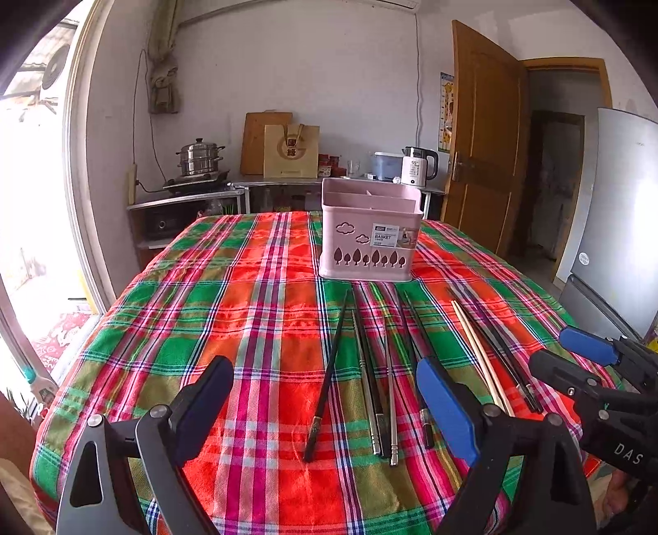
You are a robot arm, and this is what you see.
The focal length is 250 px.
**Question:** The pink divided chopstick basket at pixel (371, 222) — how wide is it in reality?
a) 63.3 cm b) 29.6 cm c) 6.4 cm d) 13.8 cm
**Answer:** d

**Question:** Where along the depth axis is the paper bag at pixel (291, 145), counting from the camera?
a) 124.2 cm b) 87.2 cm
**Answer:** a

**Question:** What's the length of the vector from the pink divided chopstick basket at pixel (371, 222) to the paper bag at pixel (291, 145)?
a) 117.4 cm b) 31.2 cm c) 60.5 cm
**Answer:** a

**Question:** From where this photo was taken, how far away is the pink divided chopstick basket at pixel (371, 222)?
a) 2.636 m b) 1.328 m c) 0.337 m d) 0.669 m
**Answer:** c

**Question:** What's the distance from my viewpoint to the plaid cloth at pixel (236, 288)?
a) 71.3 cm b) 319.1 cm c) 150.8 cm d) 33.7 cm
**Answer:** d

